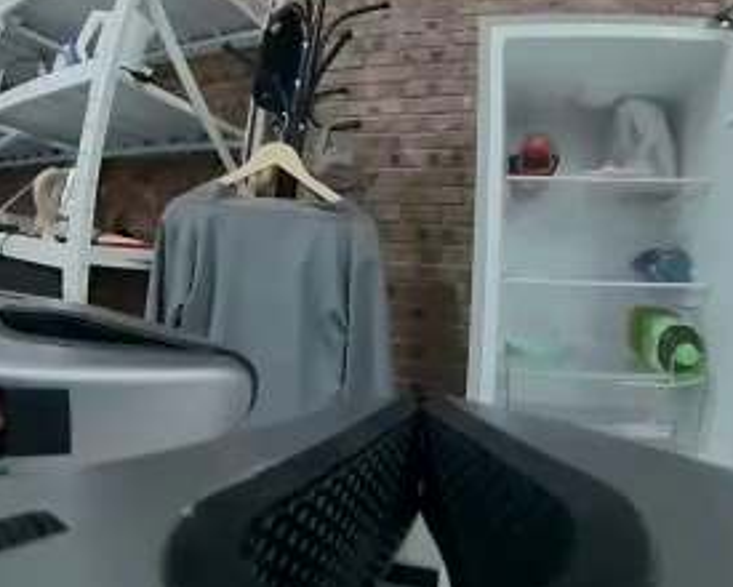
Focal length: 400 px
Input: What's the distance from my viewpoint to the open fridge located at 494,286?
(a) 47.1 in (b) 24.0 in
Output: (b) 24.0 in
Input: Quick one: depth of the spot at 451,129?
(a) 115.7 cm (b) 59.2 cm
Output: (a) 115.7 cm
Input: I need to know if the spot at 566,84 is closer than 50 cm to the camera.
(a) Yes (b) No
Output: (b) No
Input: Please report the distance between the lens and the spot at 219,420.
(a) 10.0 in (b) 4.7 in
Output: (b) 4.7 in
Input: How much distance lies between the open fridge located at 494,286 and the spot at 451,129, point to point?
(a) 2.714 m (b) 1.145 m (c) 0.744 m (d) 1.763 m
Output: (c) 0.744 m
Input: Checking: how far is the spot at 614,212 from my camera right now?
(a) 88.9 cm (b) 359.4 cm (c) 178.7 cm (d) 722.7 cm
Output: (a) 88.9 cm
